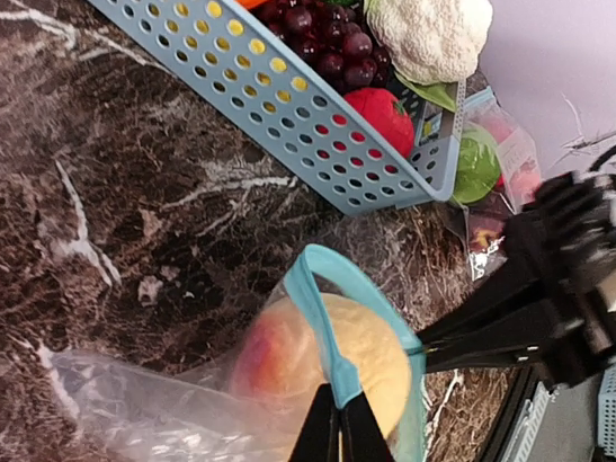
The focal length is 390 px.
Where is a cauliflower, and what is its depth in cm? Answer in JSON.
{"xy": [429, 14], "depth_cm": 25.2}
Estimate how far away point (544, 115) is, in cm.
63.7
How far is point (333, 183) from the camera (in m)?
0.256
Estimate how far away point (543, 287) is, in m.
0.167
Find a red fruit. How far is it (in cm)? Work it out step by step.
Position in the image: (375, 104)
Edge pixels: (361, 89), (414, 141)
Apparent span = √((414 - 361)² + (141 - 89)²) = 74 px
Physical span ≈ 5.0 cm
Distance from the camera = focal length × physical span / apparent span = 390 × 5.0 / 74 = 26.4 cm
